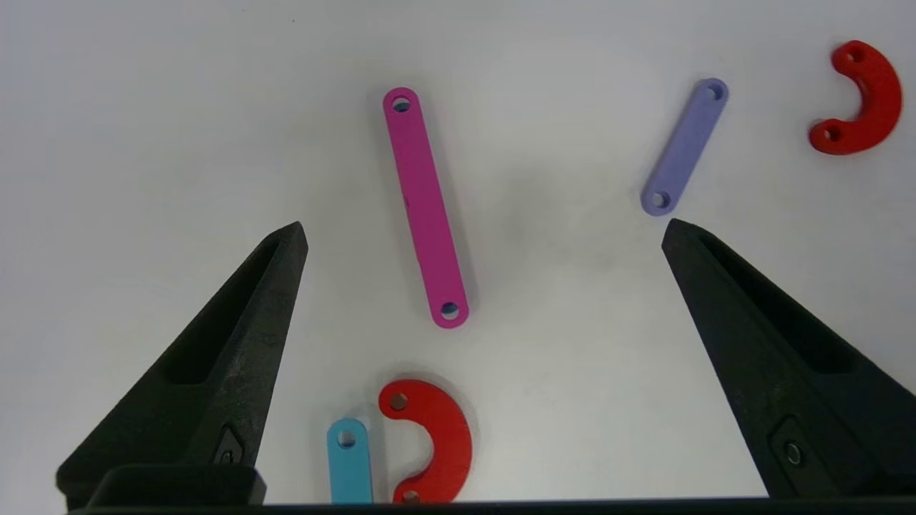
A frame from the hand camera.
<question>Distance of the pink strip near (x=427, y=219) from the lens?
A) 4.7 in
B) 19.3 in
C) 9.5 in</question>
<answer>C</answer>
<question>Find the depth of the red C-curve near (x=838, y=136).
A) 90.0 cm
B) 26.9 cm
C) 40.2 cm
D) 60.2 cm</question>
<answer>B</answer>
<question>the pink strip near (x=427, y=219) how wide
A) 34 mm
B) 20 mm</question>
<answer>B</answer>
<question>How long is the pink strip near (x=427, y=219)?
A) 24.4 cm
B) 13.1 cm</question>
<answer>B</answer>
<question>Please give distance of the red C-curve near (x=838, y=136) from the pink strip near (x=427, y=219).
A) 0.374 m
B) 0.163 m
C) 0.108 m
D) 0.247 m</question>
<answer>D</answer>
